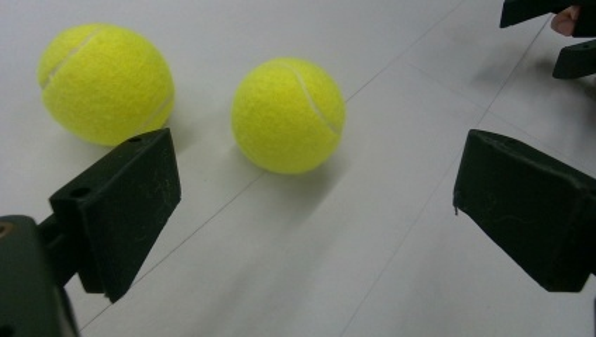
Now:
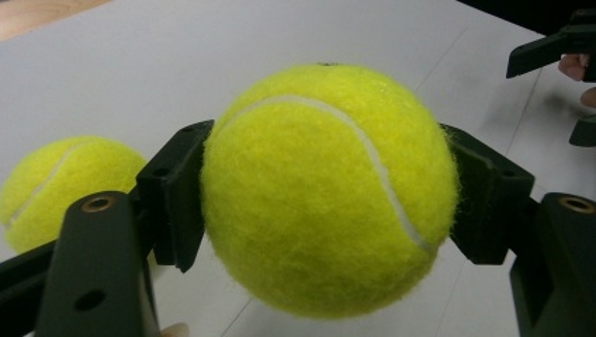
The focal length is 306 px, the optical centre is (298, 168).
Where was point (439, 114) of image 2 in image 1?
[432, 65]
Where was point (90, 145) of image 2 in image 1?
[117, 27]
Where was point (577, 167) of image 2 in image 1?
[557, 119]
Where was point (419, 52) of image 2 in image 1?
[420, 15]
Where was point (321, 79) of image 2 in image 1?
moved
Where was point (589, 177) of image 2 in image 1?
[568, 127]
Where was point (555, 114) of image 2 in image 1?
[544, 75]
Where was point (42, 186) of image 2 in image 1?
[77, 49]
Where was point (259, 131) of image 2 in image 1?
moved
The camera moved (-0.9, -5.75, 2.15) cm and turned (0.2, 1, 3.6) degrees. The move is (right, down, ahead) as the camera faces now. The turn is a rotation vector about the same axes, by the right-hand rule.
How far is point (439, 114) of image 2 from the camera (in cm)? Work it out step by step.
In image 1: (432, 65)
Lens distortion: small
With the camera's turn undone = (432, 65) rotated by (-0.2, -1, -3.6) degrees = (419, 59)
Parallax in y = 59 - 114 = -55 px
Pixels from centre = 59 - 168 = -109 px
Depth = (focal length * move down - pixels from centre * move ahead) / parallax = (306 * (-5.75) - (-109) * 2.15) / (-55) = (-1759.5 - (-234.35)) / (-55) = -1525.15 / (-55) = 27.7 cm
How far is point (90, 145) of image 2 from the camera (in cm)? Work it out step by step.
In image 1: (117, 27)
Lens distortion: small
With the camera's turn undone = (117, 27) rotated by (-0.2, -1, -3.6) degrees = (101, 39)
Parallax in y = 39 - 145 = -106 px
Pixels from centre = 39 - 168 = -129 px
Depth = (focal length * move down - pixels from centre * move ahead) / parallax = (306 * (-5.75) - (-129) * 2.15) / (-106) = (-1759.5 - (-277.35)) / (-106) = -1482.15 / (-106) = 14.0 cm
